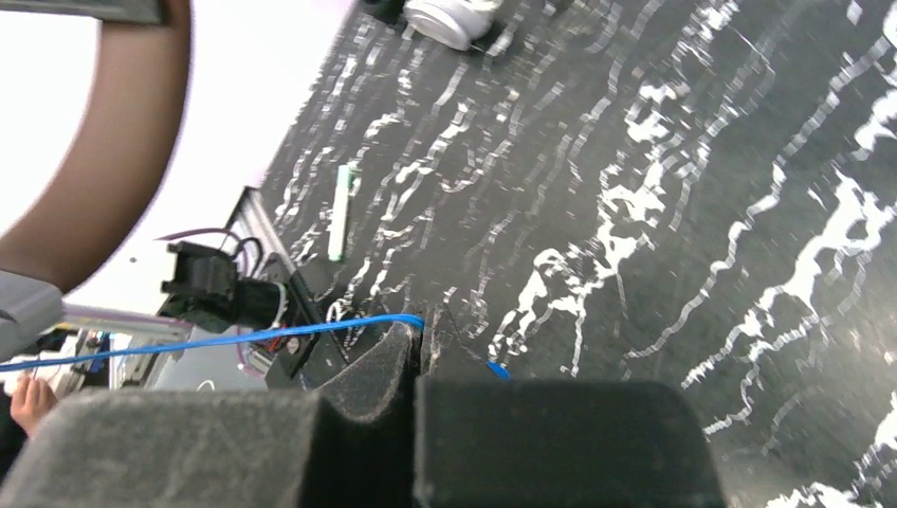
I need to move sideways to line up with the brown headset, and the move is 119 mm to the left.
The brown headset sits 149 mm from the camera.
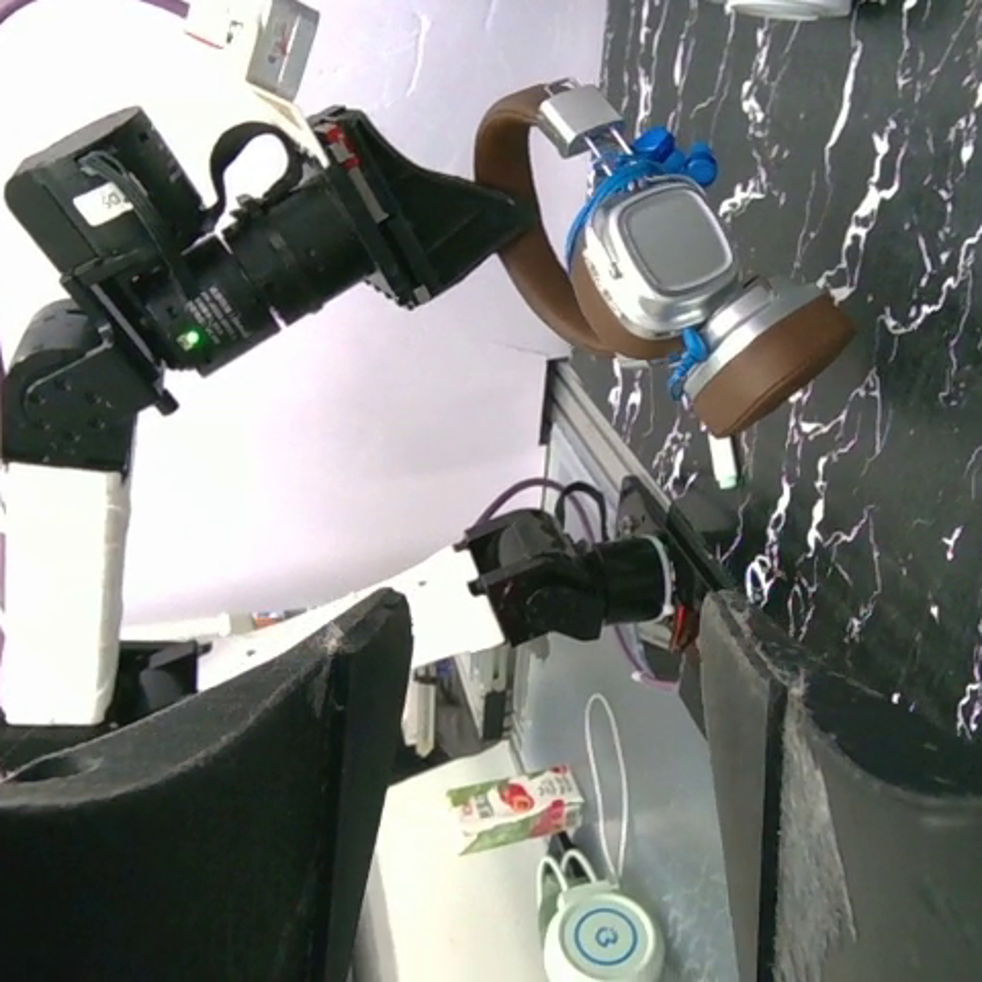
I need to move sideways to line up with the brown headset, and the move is 84 mm to the right.
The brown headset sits 385 mm from the camera.
